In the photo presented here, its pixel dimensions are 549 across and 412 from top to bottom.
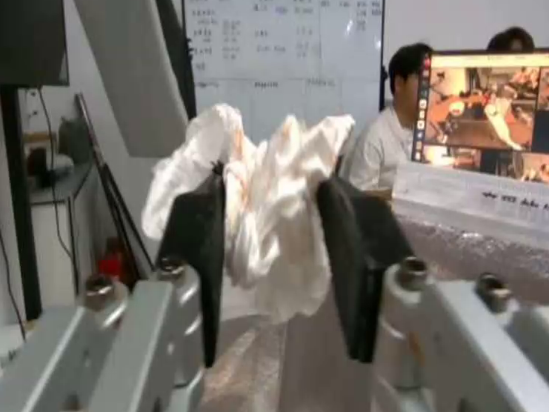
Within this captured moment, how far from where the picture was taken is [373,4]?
3151 millimetres

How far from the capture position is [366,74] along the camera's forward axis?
3251 millimetres

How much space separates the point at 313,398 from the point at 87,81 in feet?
9.14

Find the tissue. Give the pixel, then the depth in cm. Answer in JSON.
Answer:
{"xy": [261, 217], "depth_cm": 12.7}

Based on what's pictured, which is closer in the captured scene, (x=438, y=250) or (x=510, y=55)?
(x=438, y=250)

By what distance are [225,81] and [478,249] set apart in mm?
2702

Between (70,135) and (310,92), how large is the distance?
1.89 metres

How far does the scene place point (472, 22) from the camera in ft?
11.32

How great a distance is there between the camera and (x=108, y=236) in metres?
2.82

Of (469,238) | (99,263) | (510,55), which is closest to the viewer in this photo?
(469,238)

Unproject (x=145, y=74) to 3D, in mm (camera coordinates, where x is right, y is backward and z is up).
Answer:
(-554, -1496, 424)

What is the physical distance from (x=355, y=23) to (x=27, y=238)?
2790 millimetres

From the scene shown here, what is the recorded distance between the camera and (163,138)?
65.33 inches

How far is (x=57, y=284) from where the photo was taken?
1639 mm

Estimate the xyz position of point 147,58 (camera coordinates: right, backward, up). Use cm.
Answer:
(-52.6, -144.5, 45.8)

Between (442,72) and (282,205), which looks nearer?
(282,205)

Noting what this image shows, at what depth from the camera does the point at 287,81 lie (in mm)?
3000

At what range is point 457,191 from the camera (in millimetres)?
281
